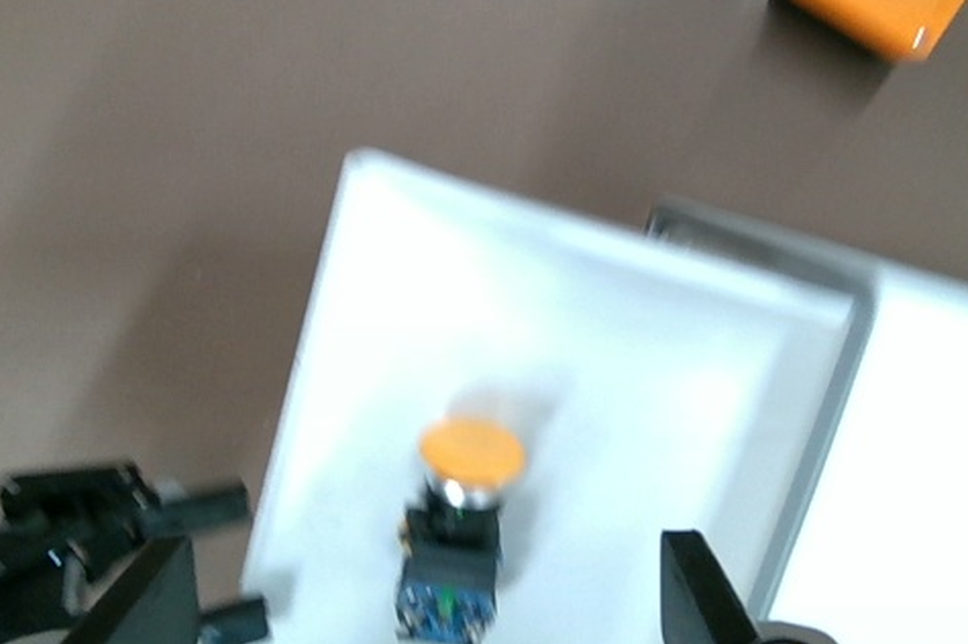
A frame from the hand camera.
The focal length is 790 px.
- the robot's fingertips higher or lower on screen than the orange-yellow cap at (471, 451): Lower
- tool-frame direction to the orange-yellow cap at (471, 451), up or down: Down
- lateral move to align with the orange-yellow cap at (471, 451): Right by 0.9 cm
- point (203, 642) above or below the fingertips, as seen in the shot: Below
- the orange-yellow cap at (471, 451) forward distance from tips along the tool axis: 13.3 cm
